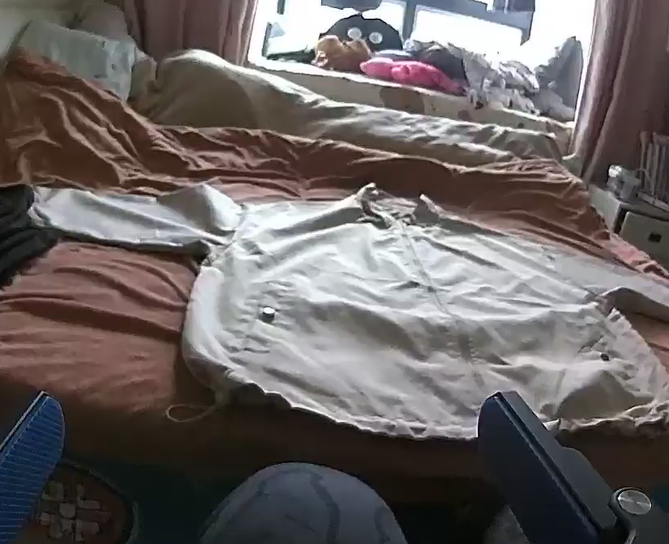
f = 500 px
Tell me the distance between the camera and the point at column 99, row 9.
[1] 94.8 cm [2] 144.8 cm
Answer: [2]
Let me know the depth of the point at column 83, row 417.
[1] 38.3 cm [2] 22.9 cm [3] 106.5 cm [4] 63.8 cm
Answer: [1]
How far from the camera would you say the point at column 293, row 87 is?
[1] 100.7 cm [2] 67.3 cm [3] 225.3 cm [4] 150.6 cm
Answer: [4]
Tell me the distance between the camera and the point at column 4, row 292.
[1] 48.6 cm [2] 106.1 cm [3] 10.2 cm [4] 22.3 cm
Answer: [1]
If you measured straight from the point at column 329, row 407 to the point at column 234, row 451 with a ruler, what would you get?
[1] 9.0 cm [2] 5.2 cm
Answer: [1]
